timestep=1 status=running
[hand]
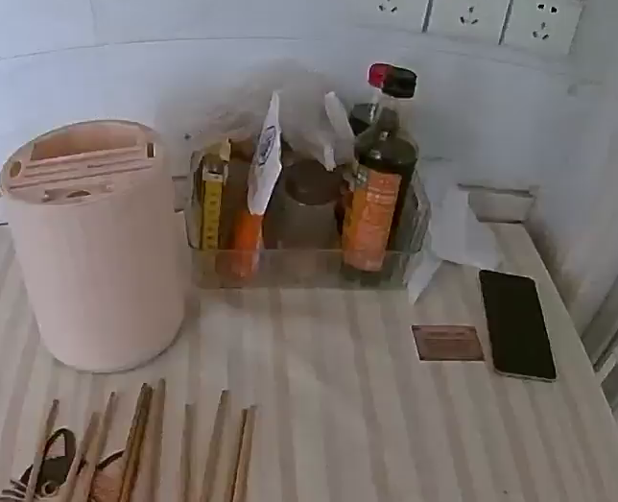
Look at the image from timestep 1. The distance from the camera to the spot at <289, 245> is 62.7 cm.
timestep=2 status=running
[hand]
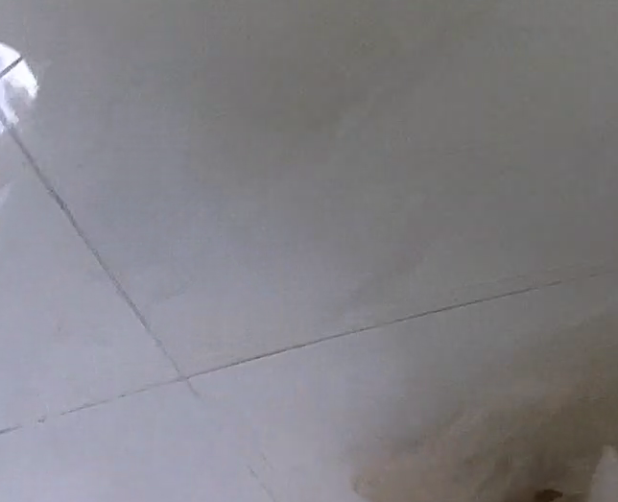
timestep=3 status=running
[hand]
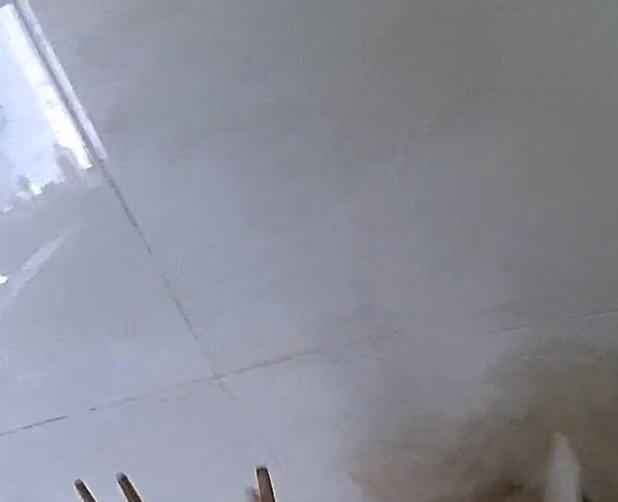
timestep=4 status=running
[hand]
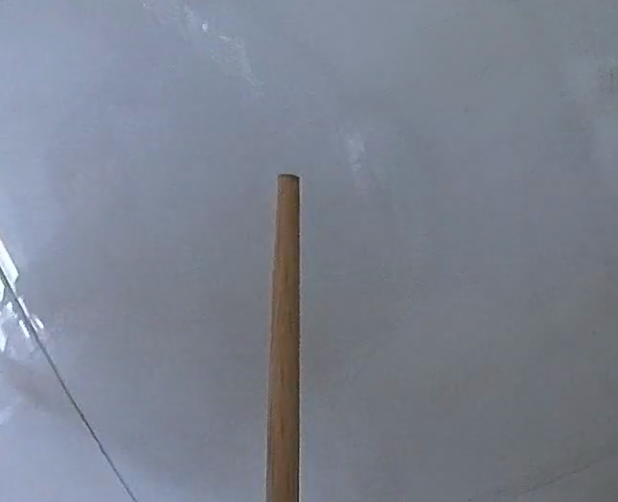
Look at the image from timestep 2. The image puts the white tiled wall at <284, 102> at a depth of 20.3 cm.
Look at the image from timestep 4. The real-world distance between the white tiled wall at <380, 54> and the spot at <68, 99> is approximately 11.5 cm.
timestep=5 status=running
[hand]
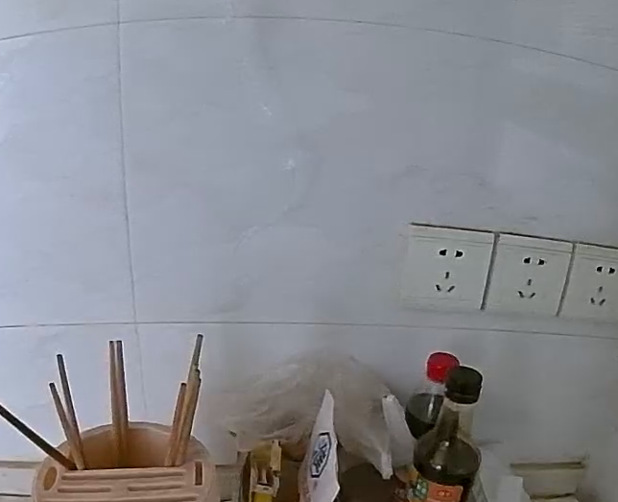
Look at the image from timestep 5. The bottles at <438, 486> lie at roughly 48.1 cm from the camera.
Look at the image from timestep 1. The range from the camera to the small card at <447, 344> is 61.1 cm.
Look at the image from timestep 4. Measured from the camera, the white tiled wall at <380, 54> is 20.9 cm away.
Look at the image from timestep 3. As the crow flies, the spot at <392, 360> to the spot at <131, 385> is 16.5 cm.
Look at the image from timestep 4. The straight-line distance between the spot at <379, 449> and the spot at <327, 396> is 3.3 cm.
